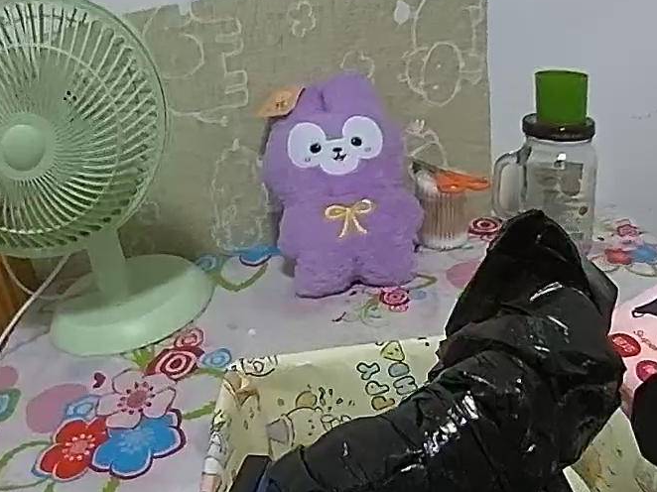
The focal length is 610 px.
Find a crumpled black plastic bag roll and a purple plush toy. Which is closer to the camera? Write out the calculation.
Crumpled black plastic bag roll: at (451, 443), depth ≈ 9.9 cm
Purple plush toy: at (342, 197), depth ≈ 54.8 cm
Comparison: 9.9 < 54.8
Closer to the camera: crumpled black plastic bag roll
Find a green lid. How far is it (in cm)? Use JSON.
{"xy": [562, 99], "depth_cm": 52.9}
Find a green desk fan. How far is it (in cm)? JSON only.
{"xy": [43, 147], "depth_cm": 37.0}
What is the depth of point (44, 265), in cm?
61.9
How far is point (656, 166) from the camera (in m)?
0.729
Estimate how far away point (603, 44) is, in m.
0.638
